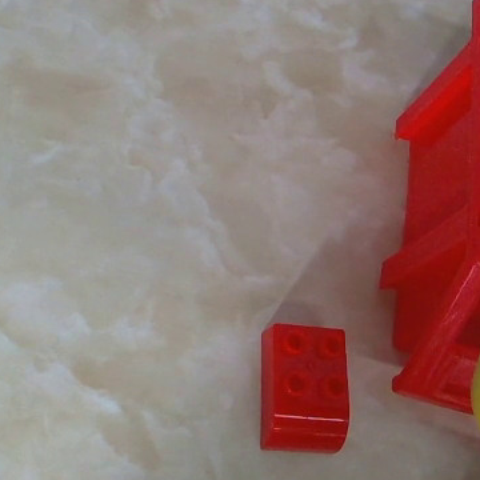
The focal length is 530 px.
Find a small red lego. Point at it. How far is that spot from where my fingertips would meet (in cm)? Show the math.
Where the fingertips would meet: at (213, 369), depth ≈ 9.4 cm
Small red lego: at (304, 388), depth ≈ 20.5 cm
Forward = object depth - fingertip depth = 20.5 - 9.4 = 11.1 cm
Right of the fingertips ≈ 3.7 cm
Down from the fingertips ≈ 4.9 cm
Distance = √(forward² + right² + down²) = √(11.1² + 3.7² + 4.9²) = 12.7 cm
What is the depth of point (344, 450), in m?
0.219
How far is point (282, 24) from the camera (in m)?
0.325
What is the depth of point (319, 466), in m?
0.214
